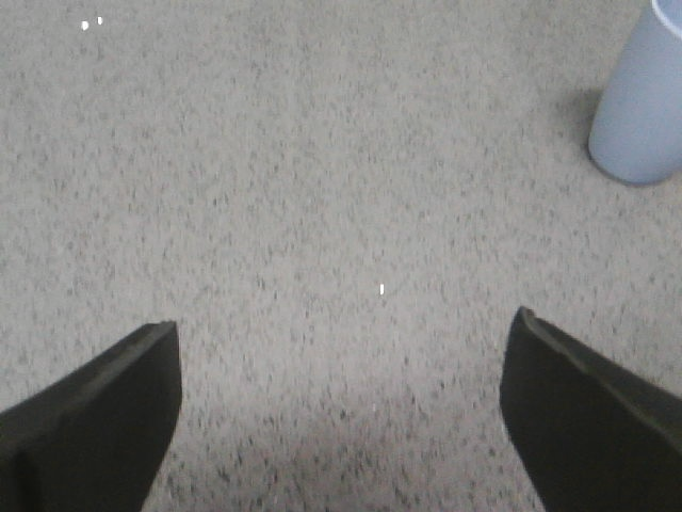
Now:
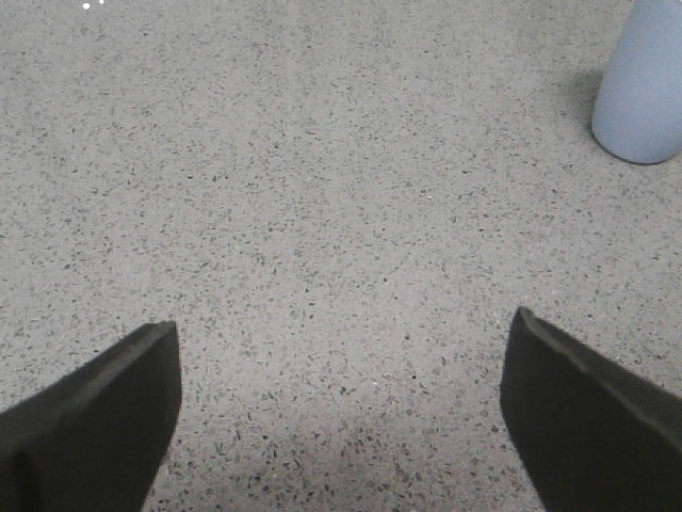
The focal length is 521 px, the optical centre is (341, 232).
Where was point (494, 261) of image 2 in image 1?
[492, 284]
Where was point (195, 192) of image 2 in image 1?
[195, 216]
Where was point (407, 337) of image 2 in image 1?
[406, 361]
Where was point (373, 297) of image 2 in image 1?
[372, 320]
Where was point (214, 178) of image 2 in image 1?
[214, 202]
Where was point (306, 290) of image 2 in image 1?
[306, 313]
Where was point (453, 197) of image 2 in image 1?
[451, 220]
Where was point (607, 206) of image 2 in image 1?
[604, 228]
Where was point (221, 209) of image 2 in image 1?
[221, 233]
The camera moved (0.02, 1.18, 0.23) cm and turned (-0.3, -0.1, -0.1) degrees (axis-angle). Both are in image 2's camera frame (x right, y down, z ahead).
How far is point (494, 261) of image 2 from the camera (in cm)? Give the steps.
In image 1: (492, 284)
Lens distortion: small
Without the rotation = (492, 284) rotated by (0.3, 0.1, 0.1) degrees = (493, 282)
Shift in y = 282 - 261 = 21 px
Pixels from centre = 282 - 232 = 50 px
Depth = (focal length * move down - pixels from centre * move ahead) / shift = (521 * 1.18 - 50 * 0.23) / 21 = (614.78 - 11.5) / 21 = 603.28 / 21 = 28.7 cm
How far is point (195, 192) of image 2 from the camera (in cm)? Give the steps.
In image 1: (195, 216)
Lens distortion: small
Without the rotation = (195, 216) rotated by (0.3, 0.1, 0.1) degrees = (196, 213)
Shift in y = 213 - 192 = 21 px
Pixels from centre = 213 - 232 = -19 px
Depth = (focal length * move down - pixels from centre * move ahead) / shift = (521 * 1.18 - (-19) * 0.23) / 21 = (614.78 - (-4.37)) / 21 = 619.15 / 21 = 29.5 cm
